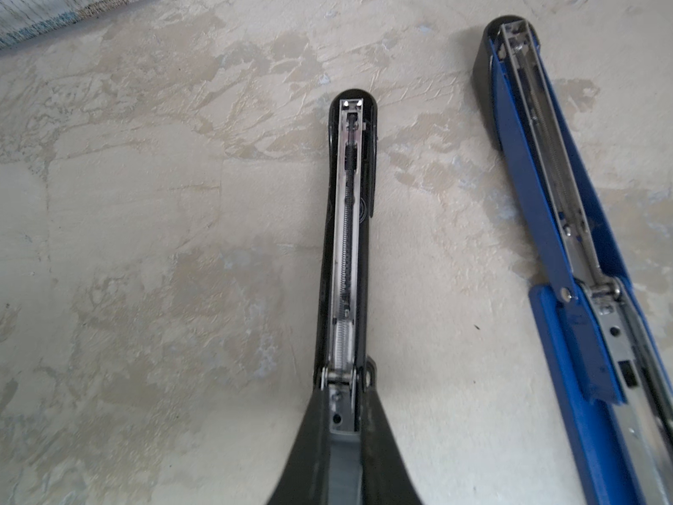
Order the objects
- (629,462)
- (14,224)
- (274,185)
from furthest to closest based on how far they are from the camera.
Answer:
1. (14,224)
2. (274,185)
3. (629,462)

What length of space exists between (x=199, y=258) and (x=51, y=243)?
11.8cm

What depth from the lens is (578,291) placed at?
11.9 cm

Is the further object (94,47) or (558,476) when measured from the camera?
(94,47)

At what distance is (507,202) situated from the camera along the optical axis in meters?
0.16

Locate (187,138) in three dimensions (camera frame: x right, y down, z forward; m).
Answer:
(-0.108, -0.077, 0.206)

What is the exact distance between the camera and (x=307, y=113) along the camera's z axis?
192 millimetres

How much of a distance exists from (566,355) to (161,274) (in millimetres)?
229

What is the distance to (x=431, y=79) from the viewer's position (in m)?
0.18

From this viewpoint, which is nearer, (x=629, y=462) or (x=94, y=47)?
(x=629, y=462)

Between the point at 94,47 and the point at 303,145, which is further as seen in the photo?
the point at 94,47

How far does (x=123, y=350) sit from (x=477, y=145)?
9.69 inches

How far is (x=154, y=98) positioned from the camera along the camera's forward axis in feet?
0.72

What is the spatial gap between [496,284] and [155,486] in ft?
0.69

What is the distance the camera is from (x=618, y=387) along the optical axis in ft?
0.36

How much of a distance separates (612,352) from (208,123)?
0.843ft

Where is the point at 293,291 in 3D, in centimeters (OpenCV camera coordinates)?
(-2.6, 2.1, 16.9)

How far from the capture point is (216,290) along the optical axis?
177mm

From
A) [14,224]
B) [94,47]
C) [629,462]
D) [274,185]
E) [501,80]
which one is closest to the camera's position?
[629,462]

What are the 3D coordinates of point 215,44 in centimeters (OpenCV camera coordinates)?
(-9.4, -15.3, 22.0)

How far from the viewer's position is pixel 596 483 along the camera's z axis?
121mm

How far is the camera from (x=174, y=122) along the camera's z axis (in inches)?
8.29

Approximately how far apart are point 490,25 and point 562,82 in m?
0.06
